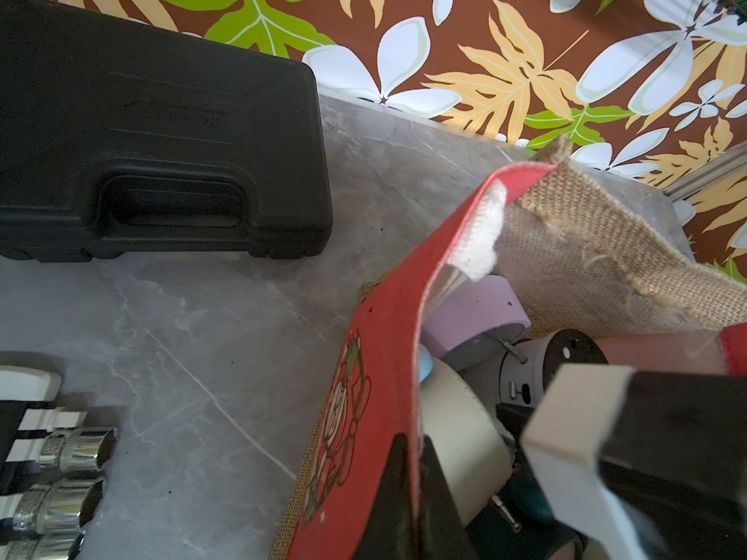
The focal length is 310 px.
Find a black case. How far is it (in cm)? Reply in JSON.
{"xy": [142, 138], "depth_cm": 23.5}
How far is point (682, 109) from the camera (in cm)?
53.9
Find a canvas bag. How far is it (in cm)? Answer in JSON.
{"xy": [600, 276], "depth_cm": 18.4}
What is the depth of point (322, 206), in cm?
27.9
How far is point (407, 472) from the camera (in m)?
0.08
